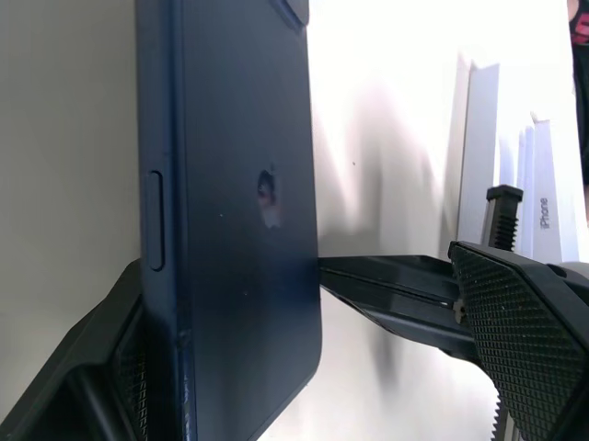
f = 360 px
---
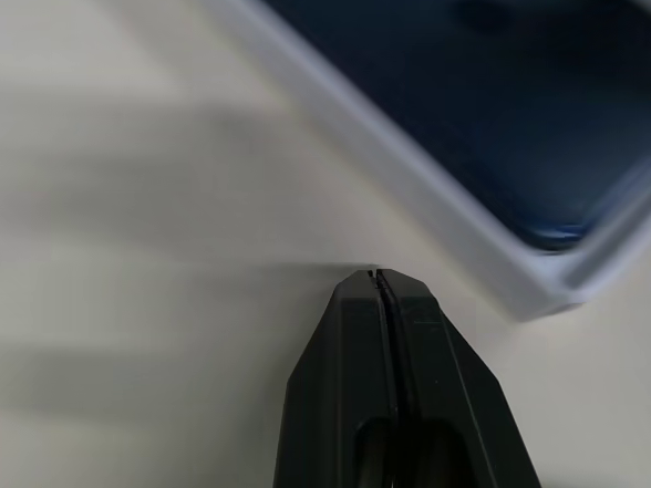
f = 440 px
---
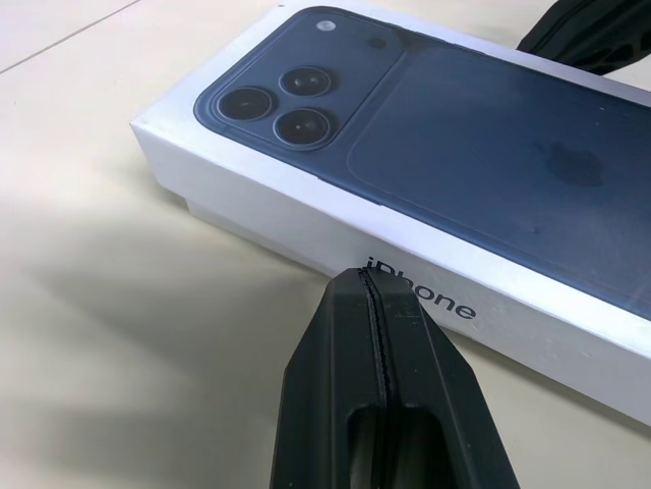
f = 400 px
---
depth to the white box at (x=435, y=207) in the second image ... 11 centimeters
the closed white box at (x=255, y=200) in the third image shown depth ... 10 centimeters
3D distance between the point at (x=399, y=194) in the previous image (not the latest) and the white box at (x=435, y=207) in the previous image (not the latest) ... 1 centimeter
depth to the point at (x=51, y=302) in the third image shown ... 12 centimeters
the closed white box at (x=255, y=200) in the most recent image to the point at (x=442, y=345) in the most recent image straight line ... 6 centimeters
